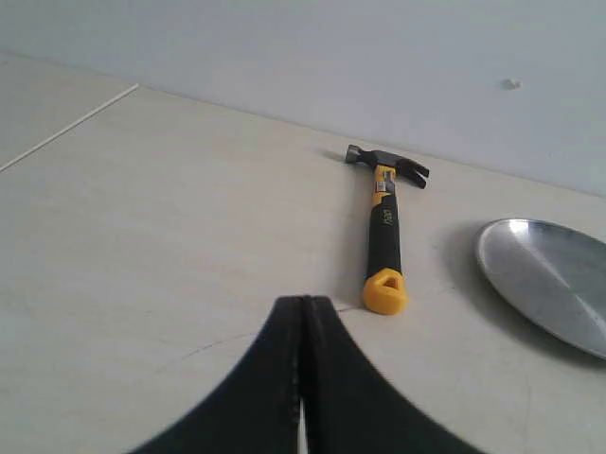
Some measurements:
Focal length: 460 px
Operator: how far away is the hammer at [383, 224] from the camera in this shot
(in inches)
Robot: Estimated at 18.2 in.
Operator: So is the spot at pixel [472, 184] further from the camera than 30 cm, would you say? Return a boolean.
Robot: true
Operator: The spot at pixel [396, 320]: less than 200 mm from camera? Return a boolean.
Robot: false
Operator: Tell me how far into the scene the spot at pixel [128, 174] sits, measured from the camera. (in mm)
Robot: I'd estimate 507 mm.
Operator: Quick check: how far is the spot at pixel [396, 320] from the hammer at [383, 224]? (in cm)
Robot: Looks like 10.7 cm.
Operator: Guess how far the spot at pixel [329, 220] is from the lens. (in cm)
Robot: I'd say 50.0 cm.
